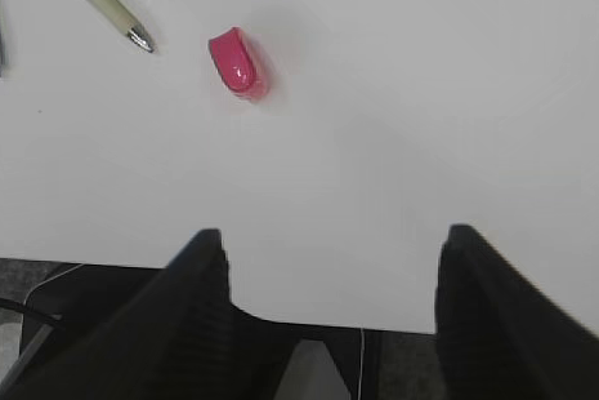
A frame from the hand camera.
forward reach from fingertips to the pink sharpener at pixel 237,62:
8 in.
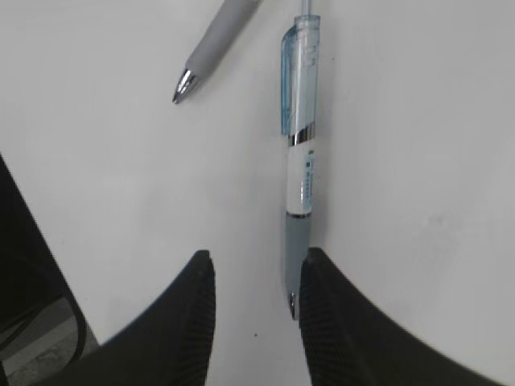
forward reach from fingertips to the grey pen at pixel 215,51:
3 in.
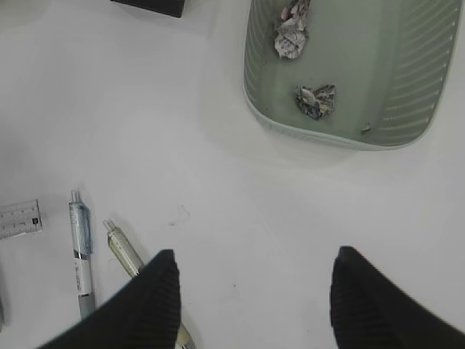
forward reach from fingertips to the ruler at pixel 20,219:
9 in.
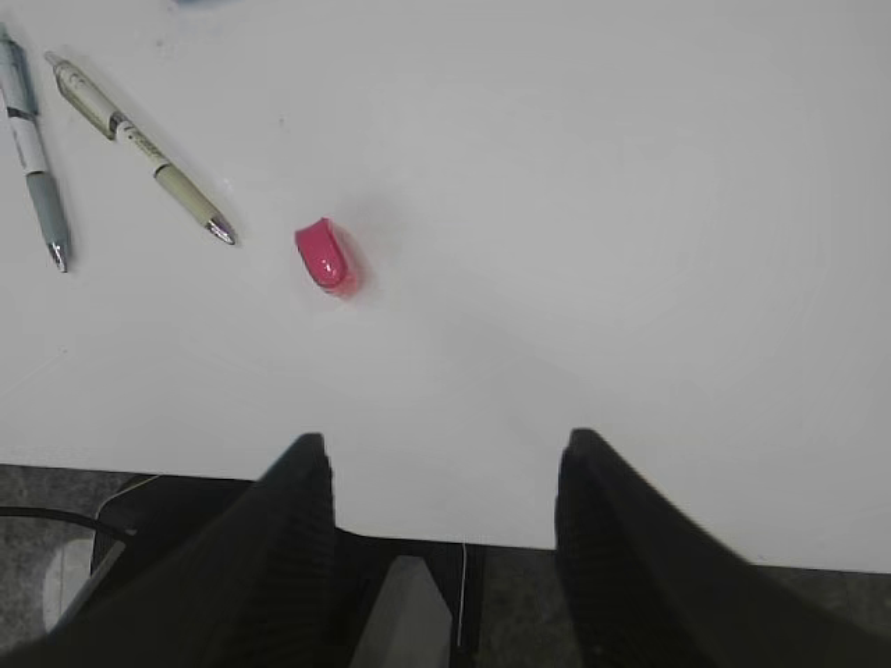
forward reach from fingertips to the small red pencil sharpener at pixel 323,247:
8 in.
